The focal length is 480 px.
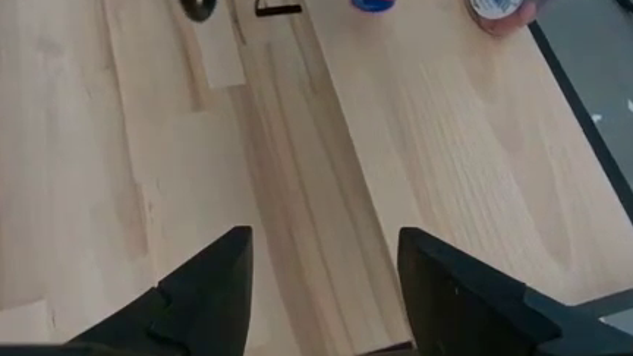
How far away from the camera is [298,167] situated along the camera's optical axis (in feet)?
1.631

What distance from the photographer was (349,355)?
0.442m

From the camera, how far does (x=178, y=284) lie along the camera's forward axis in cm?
7.4

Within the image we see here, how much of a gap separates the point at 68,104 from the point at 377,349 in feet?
1.273

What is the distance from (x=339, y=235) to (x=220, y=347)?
409 mm

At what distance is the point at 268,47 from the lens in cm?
54.3

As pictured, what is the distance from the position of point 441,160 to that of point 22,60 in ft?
1.413

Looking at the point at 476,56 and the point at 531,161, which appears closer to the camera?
the point at 531,161

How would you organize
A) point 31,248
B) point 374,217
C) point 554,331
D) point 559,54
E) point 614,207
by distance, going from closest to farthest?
1. point 554,331
2. point 374,217
3. point 614,207
4. point 31,248
5. point 559,54

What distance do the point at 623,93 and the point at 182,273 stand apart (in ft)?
6.588

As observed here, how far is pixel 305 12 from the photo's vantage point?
15.61 inches

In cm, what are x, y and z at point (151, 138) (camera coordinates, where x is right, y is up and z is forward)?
(-16.8, 4.0, 47.5)

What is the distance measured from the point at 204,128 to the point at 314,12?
17.5 cm

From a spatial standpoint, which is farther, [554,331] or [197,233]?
[197,233]

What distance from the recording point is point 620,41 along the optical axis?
182.4 cm

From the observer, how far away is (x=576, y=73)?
5.626 feet

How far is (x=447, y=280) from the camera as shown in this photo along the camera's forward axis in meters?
0.082

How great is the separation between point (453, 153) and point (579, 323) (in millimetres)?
311

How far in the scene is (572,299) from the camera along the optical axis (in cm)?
34.3

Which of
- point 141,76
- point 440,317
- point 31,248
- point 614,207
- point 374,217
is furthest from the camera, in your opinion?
point 141,76

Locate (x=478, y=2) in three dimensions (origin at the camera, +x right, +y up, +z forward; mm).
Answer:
(137, 149, 407)

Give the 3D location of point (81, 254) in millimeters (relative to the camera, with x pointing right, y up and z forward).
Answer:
(-214, -69, 421)
